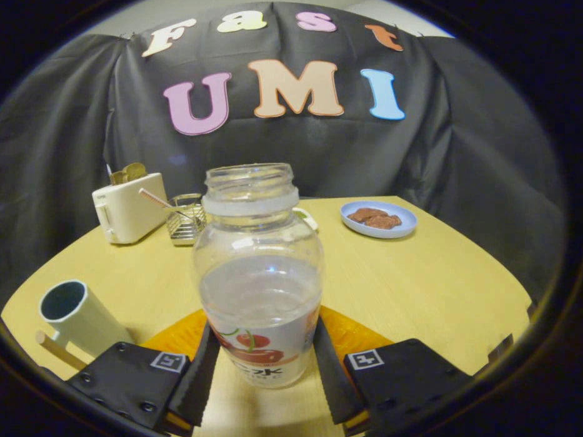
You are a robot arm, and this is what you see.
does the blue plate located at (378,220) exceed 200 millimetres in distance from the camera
yes
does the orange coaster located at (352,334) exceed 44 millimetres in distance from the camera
yes
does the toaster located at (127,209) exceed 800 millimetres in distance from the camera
no
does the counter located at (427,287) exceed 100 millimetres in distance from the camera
yes
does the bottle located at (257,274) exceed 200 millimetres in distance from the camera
no
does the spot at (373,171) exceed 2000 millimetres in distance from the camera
no
